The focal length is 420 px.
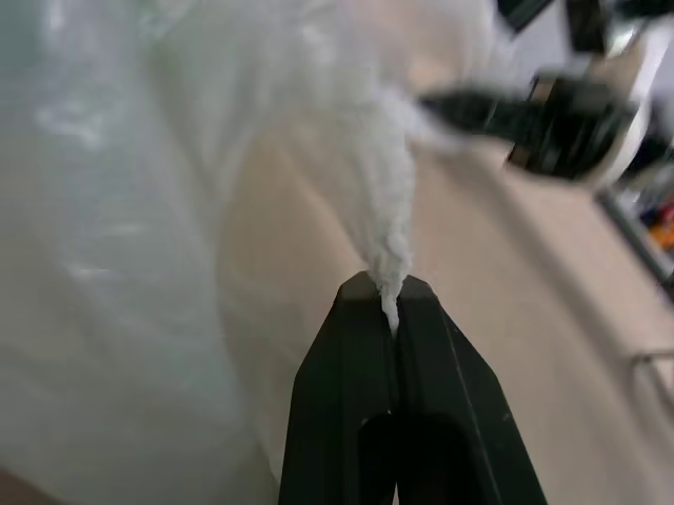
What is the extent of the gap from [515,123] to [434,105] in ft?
0.138

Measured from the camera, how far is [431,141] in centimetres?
22.7

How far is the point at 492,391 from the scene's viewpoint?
60 millimetres

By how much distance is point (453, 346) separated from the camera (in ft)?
0.213

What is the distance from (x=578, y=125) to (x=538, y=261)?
0.387 ft

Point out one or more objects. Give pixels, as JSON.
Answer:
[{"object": "white film", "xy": [392, 276]}]

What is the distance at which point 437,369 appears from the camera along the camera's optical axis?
6.1 cm

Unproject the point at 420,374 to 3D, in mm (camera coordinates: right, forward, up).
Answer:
(12, 60, -18)

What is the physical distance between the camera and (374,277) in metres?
0.076

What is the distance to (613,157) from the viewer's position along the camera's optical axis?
0.201 m

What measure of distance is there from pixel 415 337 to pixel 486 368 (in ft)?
0.038

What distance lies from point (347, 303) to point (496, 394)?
1.07 inches

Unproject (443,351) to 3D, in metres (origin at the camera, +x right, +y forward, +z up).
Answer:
(0.016, 0.064, -0.015)

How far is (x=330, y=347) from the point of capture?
2.58 inches

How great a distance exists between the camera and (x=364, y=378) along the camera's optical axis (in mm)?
60
